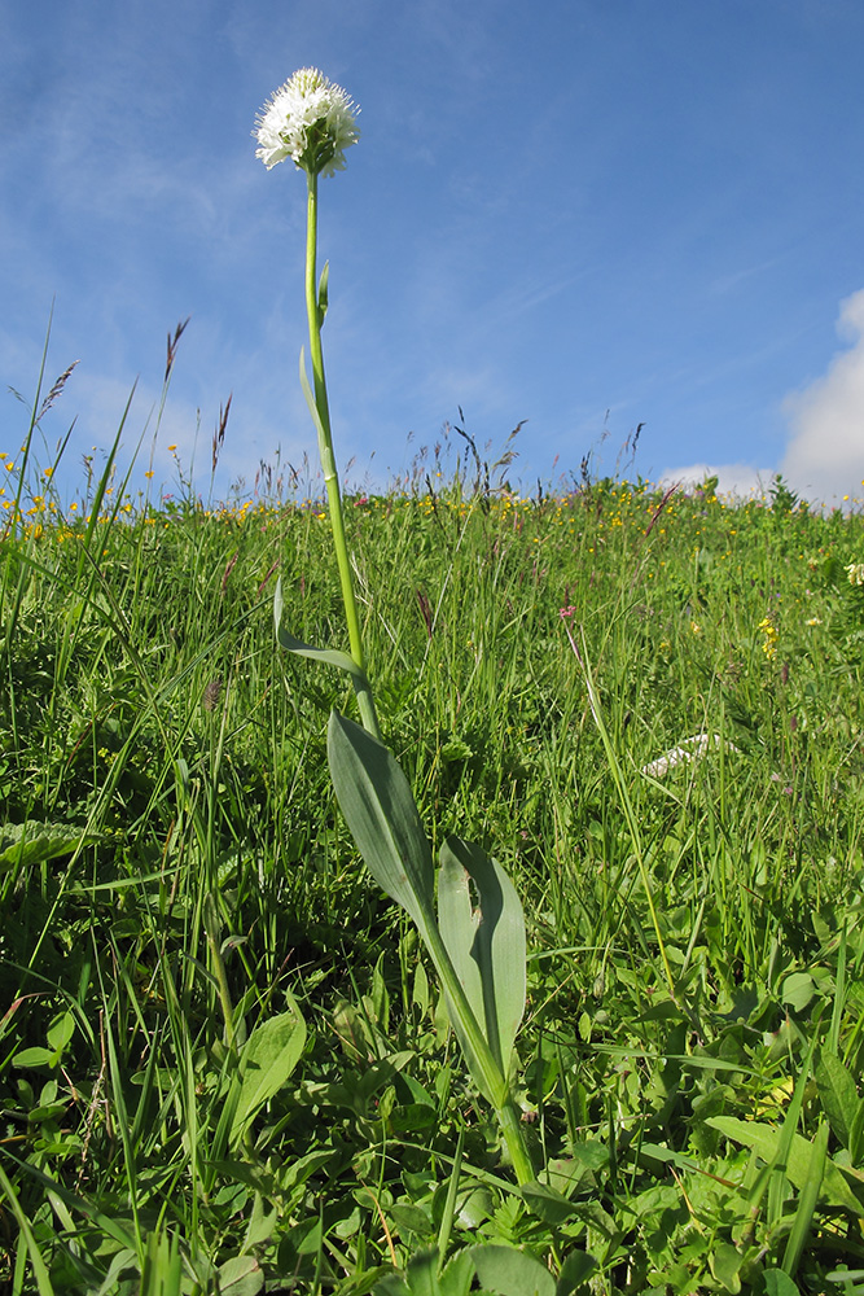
Question: From the image, estimate how long the tall flowering stalk at pixel x=356, y=752 really is.
1. 34.3 inches
2. 16.4 inches
3. 71.8 inches
Answer: 2

Question: Before I pick it up, is the white flower head wider than 1 inch?
1. No
2. Yes
Answer: 2

Question: is the long green leaf at pixel x=485, y=941 thinner than 2 inches across
1. No
2. Yes
Answer: 2

